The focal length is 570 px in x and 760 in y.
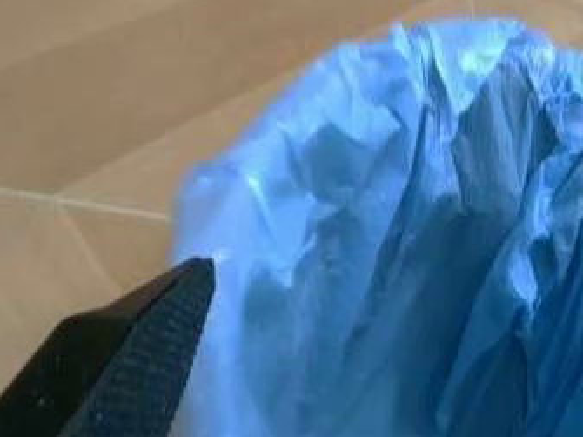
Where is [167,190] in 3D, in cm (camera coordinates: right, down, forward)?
(-10.5, -1.8, 52.1)

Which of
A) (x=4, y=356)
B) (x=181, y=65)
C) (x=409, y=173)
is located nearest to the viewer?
(x=409, y=173)

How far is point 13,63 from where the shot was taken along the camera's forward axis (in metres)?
0.59

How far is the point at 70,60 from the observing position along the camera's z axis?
602 mm

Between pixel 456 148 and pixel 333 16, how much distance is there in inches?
19.23

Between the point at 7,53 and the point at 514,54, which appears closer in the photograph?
the point at 514,54

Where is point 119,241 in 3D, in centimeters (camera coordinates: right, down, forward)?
(-13.7, 1.5, 48.8)

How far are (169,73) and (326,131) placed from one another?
1.449 ft

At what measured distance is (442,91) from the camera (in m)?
0.22

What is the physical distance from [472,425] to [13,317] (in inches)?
13.19

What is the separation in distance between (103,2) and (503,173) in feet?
1.76

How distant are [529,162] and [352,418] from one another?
15.1 cm

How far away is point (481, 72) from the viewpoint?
0.22m

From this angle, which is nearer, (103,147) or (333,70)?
(333,70)

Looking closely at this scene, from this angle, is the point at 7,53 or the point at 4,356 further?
the point at 7,53

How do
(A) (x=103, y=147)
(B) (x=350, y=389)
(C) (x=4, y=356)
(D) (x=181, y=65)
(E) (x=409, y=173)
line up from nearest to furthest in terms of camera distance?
(E) (x=409, y=173) → (B) (x=350, y=389) → (C) (x=4, y=356) → (A) (x=103, y=147) → (D) (x=181, y=65)

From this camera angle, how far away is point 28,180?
20.26 inches

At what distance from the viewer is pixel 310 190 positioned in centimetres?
19.8

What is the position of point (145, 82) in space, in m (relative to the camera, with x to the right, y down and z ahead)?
(-0.140, -0.100, 0.594)

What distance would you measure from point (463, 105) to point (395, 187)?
0.04 m

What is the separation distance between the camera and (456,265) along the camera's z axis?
0.875 feet

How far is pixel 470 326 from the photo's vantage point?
0.28m

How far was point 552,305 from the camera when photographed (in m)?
0.26
